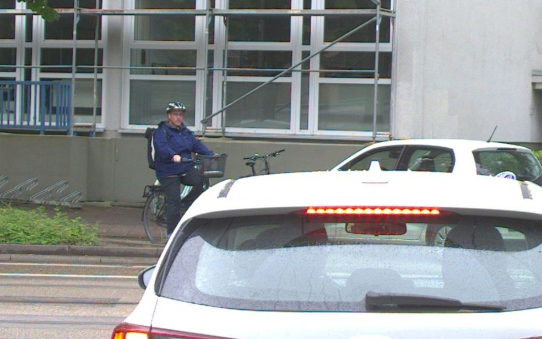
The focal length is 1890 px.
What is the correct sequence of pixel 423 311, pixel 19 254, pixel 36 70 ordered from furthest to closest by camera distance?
pixel 36 70 → pixel 19 254 → pixel 423 311

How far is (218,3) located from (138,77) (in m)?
2.02

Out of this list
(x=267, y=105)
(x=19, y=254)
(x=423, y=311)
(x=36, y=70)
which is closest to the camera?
(x=423, y=311)

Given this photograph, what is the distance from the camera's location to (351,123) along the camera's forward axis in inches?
1256

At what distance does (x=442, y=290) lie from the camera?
210 inches

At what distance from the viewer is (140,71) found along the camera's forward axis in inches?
1315

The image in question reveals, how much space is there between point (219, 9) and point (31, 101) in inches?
218

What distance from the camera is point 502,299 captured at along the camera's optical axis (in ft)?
17.7

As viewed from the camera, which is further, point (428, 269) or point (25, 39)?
point (25, 39)

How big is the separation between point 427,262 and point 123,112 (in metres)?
28.4

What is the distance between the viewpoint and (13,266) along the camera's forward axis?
65.6 feet

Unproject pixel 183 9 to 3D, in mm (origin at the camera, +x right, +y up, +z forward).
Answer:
(-1490, 2701, 32044)

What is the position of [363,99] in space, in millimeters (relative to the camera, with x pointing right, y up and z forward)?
(1571, 1170, 31816)

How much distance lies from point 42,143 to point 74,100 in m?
0.92

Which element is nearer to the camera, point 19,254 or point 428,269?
point 428,269

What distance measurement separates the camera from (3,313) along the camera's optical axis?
14944 millimetres

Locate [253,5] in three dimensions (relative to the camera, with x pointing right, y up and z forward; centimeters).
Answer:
(-35, 323, 3732)

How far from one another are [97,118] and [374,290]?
28.9m

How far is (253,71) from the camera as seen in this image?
37197 mm

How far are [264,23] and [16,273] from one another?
19.4 metres

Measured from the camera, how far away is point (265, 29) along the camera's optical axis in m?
37.8

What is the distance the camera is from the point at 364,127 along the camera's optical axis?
31.7m
